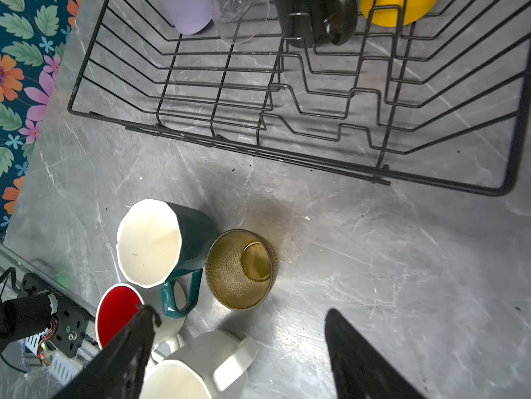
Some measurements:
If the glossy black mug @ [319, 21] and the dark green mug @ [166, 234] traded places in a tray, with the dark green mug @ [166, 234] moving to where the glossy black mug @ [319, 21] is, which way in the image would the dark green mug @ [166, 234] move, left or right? right
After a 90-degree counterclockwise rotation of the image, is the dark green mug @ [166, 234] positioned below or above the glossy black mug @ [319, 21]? below
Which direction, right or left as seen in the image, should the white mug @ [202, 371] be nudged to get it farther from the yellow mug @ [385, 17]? left
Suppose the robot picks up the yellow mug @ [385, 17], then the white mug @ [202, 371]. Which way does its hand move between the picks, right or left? left
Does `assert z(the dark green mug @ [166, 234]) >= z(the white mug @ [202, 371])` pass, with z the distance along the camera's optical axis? yes
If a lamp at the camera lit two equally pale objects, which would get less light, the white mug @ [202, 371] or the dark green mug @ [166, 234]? the dark green mug
